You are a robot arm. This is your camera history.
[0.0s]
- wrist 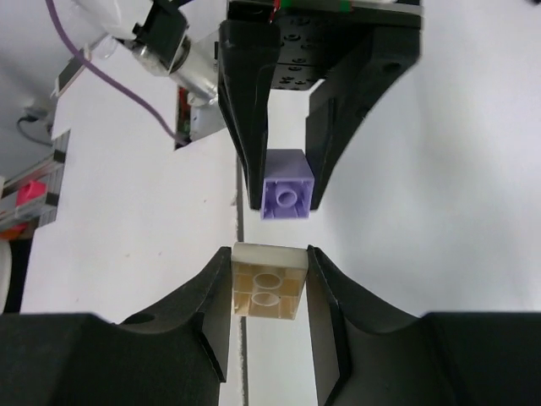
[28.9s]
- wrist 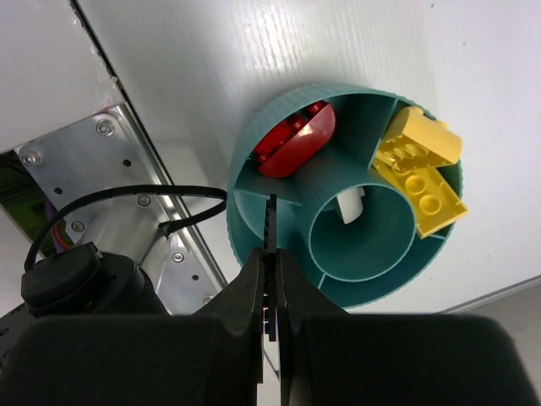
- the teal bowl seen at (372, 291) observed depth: 9 inches
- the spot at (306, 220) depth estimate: 7 inches
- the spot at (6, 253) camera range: 11 inches
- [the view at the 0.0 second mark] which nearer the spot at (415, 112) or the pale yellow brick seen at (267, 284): the pale yellow brick seen at (267, 284)
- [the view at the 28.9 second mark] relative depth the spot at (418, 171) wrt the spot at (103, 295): 3 inches
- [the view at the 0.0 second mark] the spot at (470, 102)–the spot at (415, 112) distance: 2 inches
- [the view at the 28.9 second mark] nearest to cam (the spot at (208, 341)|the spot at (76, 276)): the spot at (208, 341)
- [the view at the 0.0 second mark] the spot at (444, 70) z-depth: 14 inches
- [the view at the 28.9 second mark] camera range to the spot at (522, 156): 12 inches
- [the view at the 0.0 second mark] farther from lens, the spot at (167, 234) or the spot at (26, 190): the spot at (26, 190)
